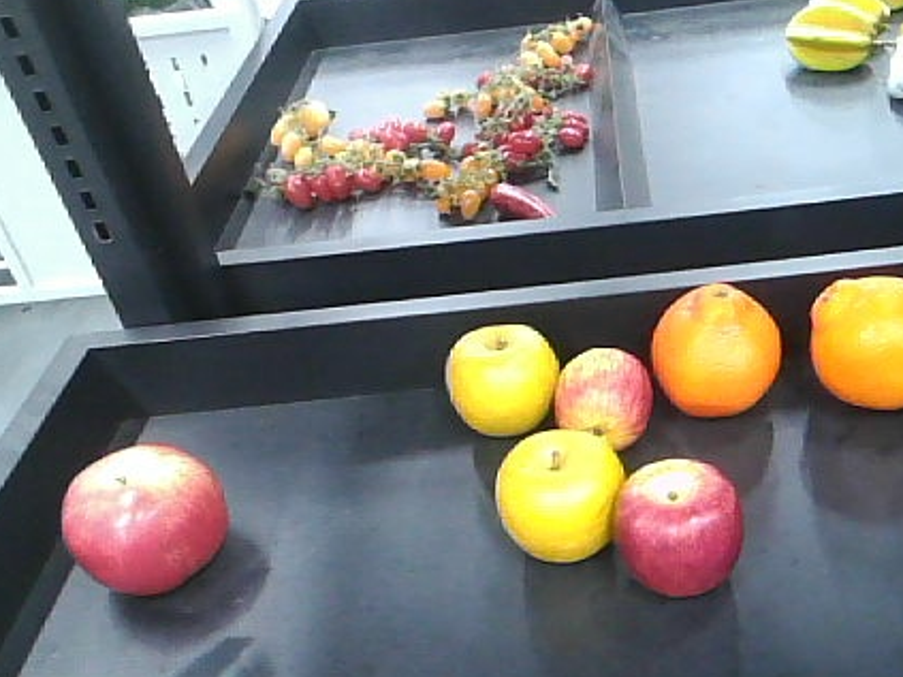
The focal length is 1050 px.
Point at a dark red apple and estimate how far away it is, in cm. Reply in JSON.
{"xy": [146, 511], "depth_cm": 62.8}
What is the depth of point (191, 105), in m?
1.373
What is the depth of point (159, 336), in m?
0.790
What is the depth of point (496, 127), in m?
1.112
